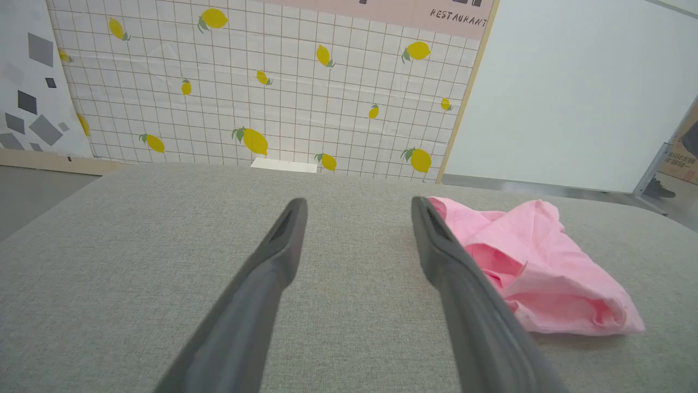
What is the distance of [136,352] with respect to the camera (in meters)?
0.18

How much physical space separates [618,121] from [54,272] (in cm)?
170.0

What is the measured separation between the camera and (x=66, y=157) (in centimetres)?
93.6

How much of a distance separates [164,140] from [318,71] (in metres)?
0.59

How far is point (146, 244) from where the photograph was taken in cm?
26.1

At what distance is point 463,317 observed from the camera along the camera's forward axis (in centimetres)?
6.5

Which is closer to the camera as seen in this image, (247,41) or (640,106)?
(247,41)

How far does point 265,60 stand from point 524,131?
1.04m

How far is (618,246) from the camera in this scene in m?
0.36

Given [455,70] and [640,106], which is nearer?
[455,70]

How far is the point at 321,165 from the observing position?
97.3cm

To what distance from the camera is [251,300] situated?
0.07m

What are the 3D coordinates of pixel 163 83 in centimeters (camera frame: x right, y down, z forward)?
(-57.2, -32.2, 81.5)

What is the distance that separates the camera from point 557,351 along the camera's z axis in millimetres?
211

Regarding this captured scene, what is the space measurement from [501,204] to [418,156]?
559 mm

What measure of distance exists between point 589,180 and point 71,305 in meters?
1.73

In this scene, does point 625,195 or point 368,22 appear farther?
point 625,195

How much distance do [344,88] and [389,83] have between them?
14.4cm

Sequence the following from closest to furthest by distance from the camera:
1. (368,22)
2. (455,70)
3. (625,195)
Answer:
(368,22) → (455,70) → (625,195)

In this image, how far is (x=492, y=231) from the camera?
0.25m

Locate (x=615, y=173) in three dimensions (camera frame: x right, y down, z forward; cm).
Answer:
(128.4, -6.1, 122.1)

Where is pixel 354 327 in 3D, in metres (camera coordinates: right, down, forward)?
(0.006, 0.113, 0.210)

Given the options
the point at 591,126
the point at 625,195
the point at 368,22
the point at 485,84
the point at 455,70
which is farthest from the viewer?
the point at 625,195
